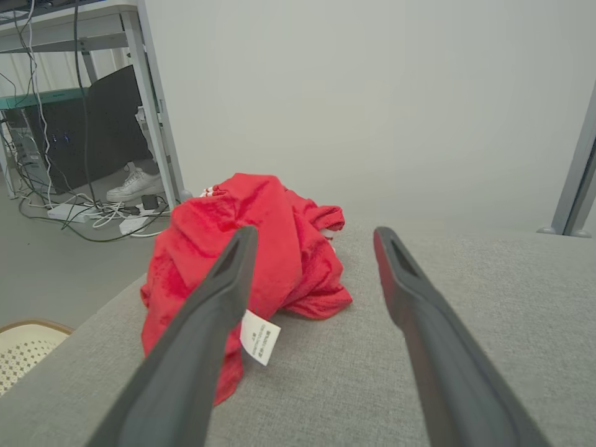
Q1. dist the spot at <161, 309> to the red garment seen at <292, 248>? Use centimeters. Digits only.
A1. 10.4

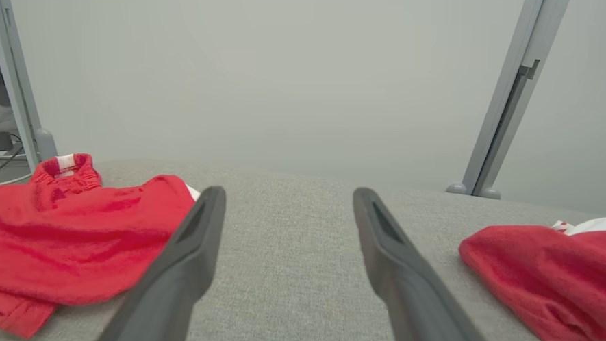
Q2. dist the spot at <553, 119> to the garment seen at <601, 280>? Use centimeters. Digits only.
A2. 53.1

